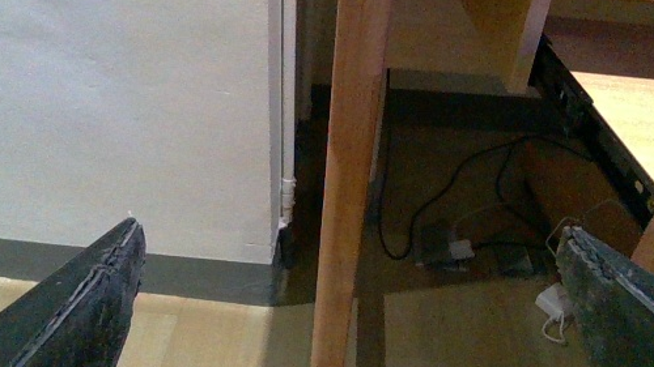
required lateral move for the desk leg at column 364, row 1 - Right.
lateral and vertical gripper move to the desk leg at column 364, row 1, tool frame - Right 0.034m, down 0.035m.
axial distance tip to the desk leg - 0.287m.
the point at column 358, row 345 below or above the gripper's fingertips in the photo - Below.
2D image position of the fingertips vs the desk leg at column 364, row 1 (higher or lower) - Lower.
